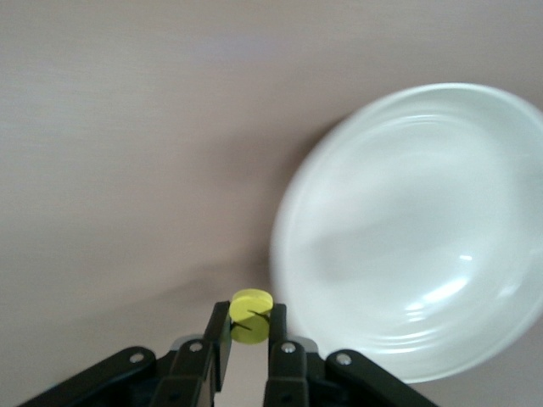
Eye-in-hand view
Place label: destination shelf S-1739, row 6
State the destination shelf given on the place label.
Shelf S-1739
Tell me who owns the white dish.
Can't tell from the photo.
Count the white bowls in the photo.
There is one white bowl.
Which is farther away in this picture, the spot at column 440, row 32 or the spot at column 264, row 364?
the spot at column 264, row 364
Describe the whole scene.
A shiny white round dish sits on a plain, pale surface on the right side of the view. At the bottom, a black gripper has a small yellow object with rounded edges at its fingertips.
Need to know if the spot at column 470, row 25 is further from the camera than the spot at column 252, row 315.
yes
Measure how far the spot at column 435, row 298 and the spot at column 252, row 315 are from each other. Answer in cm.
Approximately 15.6 cm.
